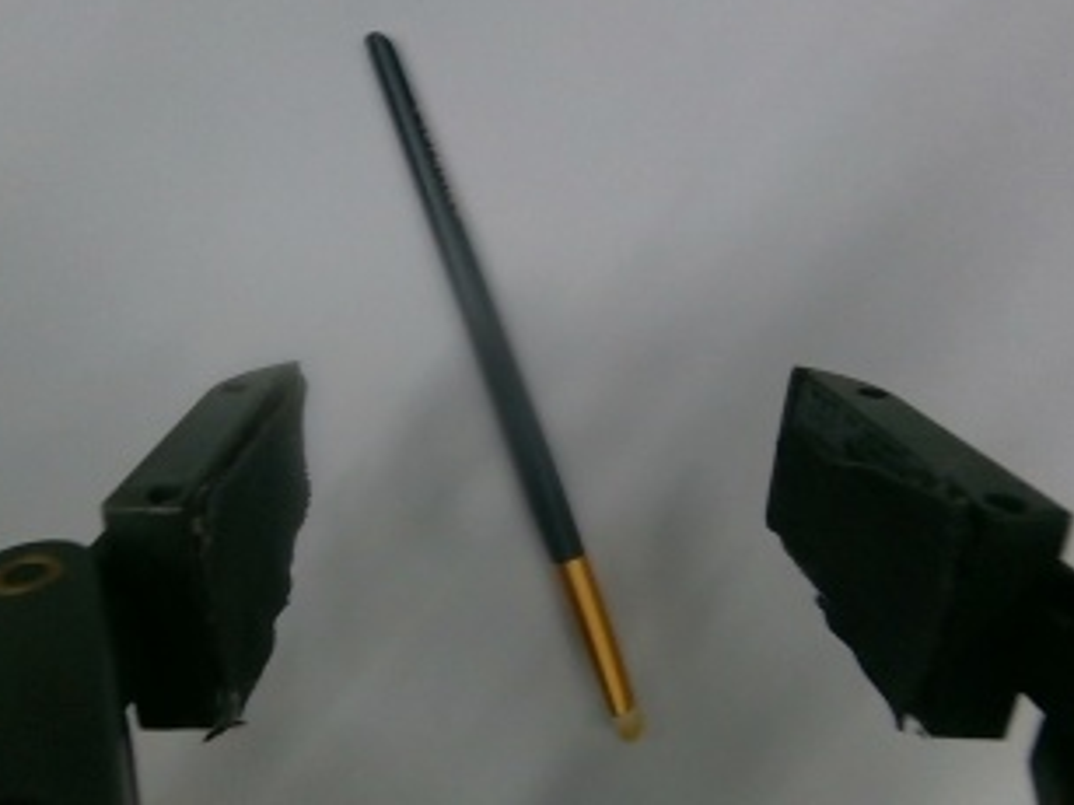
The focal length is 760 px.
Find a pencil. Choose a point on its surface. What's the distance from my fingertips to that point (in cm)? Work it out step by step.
Where the fingertips would meet: at (524, 428), depth ≈ 11.2 cm
Pencil: at (495, 358), depth ≈ 15.2 cm
Forward = object depth - fingertip depth = 15.2 - 11.2 = 4.0 cm
Right of the fingertips ≈ -0.3 cm
Down from the fingertips ≈ -1.2 cm
Straight-line distance = √(forward² + right² + down²) = √(4.0² + (-0.3)² + (-1.2)²) = 4.2 cm
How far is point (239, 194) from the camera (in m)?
0.149
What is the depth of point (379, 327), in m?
0.153
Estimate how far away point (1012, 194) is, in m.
0.154
